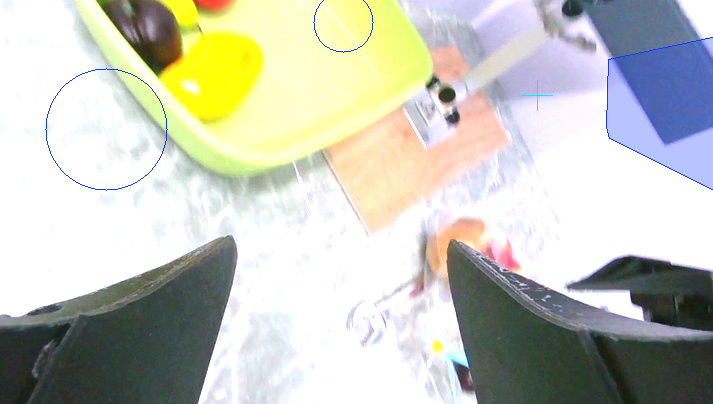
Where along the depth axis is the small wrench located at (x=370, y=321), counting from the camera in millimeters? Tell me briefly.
It's about 398 millimeters away.
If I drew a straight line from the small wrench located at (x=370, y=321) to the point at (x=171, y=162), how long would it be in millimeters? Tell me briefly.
approx 257 millimeters
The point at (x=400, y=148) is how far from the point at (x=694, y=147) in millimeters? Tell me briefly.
Best guess: 526 millimeters.
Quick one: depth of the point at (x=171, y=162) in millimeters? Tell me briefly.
Roughly 331 millimeters from the viewpoint.
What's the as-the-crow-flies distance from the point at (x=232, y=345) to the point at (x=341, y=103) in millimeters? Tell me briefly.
The distance is about 307 millimeters.
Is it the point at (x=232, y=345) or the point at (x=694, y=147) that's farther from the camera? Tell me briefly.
The point at (x=694, y=147) is the more distant one.
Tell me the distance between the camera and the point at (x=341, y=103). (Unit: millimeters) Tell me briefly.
About 466 millimeters.
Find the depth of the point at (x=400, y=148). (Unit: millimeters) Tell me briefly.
I'd estimate 510 millimeters.
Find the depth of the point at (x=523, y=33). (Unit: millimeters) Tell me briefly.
Looks like 463 millimeters.
